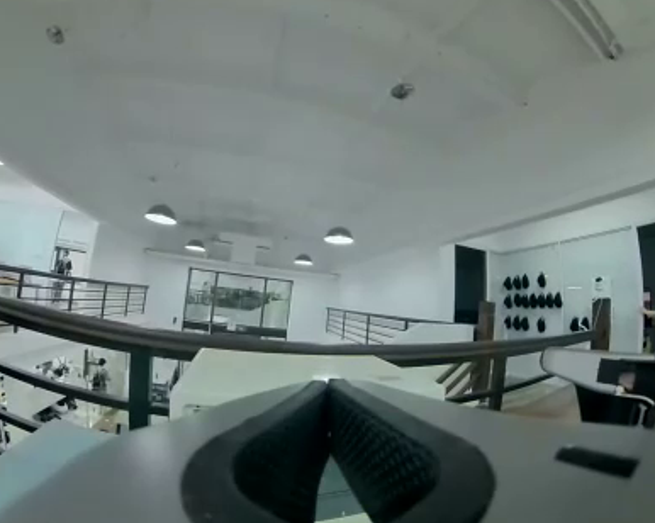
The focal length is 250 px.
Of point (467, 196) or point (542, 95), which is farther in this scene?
point (467, 196)

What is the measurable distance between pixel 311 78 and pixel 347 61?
0.45m

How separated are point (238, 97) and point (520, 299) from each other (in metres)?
5.28

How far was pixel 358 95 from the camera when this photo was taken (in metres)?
2.65

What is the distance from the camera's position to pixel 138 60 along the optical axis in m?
1.98

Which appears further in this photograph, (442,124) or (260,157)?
(260,157)

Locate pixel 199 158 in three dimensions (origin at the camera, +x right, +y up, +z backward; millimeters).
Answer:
(-2074, 1660, -3710)

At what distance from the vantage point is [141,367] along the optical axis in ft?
1.94

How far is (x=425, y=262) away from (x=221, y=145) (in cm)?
376.8

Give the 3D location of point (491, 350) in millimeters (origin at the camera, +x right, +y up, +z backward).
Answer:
(700, -385, -967)

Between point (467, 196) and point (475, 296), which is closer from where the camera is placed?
point (467, 196)

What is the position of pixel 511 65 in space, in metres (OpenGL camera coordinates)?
(1.904, 1.999, -1.899)

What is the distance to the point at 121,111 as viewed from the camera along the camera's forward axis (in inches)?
101.48

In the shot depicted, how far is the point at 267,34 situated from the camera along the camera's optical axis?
193.1 centimetres

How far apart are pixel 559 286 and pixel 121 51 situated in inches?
261.35

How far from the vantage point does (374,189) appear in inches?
179.42

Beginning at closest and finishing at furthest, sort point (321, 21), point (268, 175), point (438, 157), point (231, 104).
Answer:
1. point (321, 21)
2. point (231, 104)
3. point (438, 157)
4. point (268, 175)

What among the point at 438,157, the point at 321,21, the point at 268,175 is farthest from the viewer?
the point at 268,175

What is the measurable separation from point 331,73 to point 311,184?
7.099 feet

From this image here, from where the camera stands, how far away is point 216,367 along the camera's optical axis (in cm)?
40.3

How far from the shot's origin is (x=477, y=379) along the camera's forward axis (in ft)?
8.64

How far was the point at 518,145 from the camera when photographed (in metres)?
2.39

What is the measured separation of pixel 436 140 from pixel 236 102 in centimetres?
272.4
